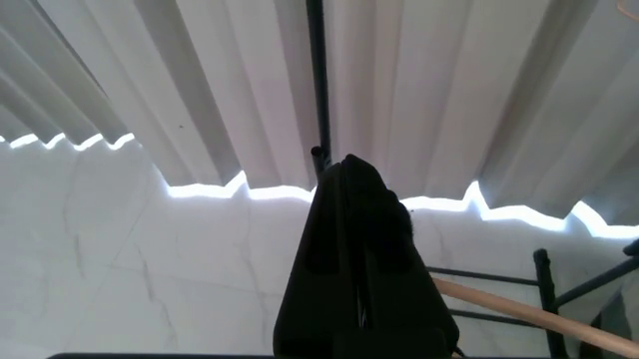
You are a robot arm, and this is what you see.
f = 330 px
Operator: Looking at this photo, what's the depth of the spot at (124,151)? A rough figure will do.
Robot: It's 154 centimetres away.
Operator: What's the distance to the spot at (17,325) from the camera position? A rough figure will do.
Robot: I'd say 116 centimetres.
Operator: Which lies at a shorter distance from the camera: the spot at (449,121) or the spot at (253,231)?
Robot: The spot at (449,121) is closer to the camera.
